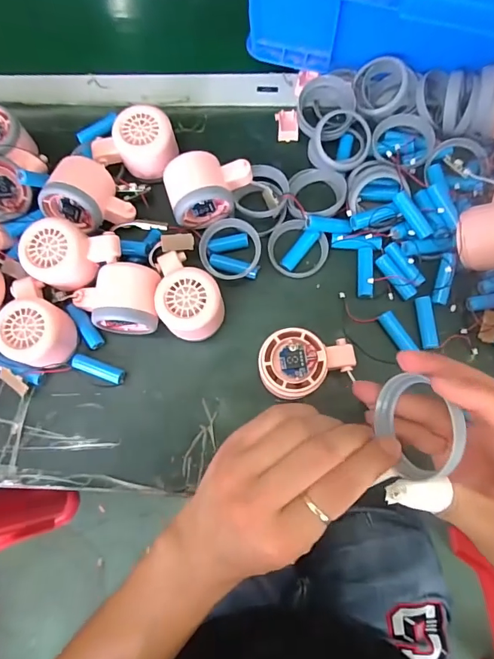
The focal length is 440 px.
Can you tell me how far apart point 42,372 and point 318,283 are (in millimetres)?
280

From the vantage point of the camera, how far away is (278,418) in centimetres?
26.1

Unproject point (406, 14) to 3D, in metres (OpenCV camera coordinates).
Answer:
(0.142, -0.280, 0.389)

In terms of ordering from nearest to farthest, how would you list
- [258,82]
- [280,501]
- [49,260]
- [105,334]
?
[280,501] < [49,260] < [105,334] < [258,82]

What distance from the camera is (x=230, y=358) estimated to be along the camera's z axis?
42.2 cm

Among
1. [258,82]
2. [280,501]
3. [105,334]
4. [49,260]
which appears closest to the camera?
[280,501]

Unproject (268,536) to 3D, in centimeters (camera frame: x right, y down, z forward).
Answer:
(1.2, 10.9, 23.1)

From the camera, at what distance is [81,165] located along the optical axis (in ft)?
1.380

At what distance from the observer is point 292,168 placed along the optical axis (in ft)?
1.521

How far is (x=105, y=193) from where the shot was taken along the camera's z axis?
42.9 centimetres

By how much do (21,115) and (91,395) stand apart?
1.024 feet

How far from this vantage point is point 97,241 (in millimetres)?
401

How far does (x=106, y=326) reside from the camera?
1.366ft

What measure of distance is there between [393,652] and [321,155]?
51.0cm

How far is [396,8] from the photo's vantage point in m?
0.388

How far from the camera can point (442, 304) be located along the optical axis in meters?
0.419

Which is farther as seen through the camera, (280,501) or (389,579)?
(389,579)

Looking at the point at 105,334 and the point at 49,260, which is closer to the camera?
the point at 49,260

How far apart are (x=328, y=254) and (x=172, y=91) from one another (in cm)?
26.2

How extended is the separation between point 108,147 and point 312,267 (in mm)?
240

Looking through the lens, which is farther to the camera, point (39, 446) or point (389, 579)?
point (389, 579)

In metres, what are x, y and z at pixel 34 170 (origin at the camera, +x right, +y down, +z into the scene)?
(-0.212, -0.159, 0.438)

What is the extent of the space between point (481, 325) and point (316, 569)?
1.046ft
